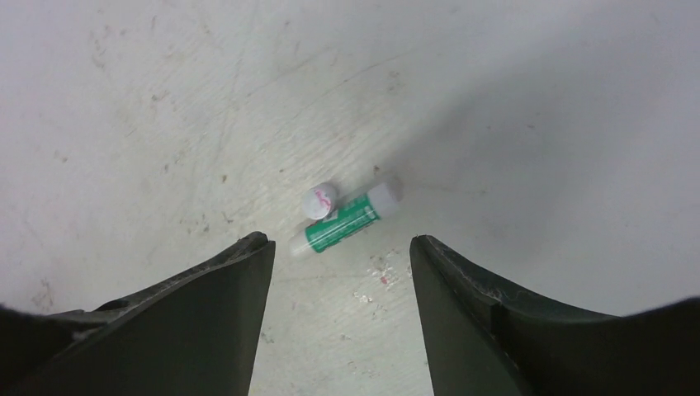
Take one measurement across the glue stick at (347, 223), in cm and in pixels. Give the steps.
Actual size ≈ 1.8 cm
Edge pixels: (339, 208), (353, 233)
Apparent size = √((353 − 339)² + (233 − 208)²) = 29 px
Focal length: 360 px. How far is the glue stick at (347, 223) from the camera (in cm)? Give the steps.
Distance = focal length × actual size / apparent size = 360 × 1.8 / 29 = 22.3 cm
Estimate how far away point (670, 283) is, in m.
0.213
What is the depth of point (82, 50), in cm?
25.4
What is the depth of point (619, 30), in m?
0.196
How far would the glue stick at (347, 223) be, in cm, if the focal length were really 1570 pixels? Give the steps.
Distance = focal length × actual size / apparent size = 1570 × 1.8 / 29 = 97.4 cm
